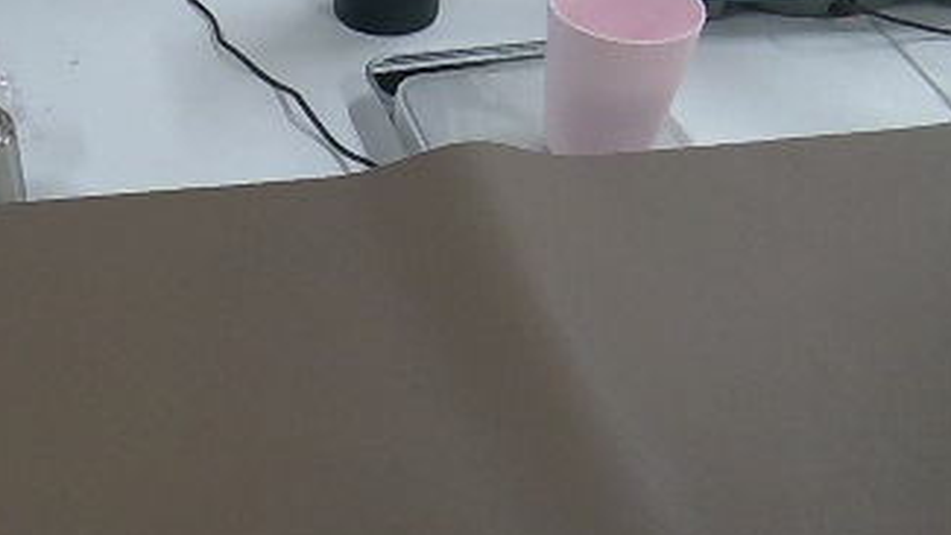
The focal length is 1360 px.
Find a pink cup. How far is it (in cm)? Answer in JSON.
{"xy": [621, 24], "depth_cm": 67.0}
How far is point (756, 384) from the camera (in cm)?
49.6
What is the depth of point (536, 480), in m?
0.461
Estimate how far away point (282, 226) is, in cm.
56.1
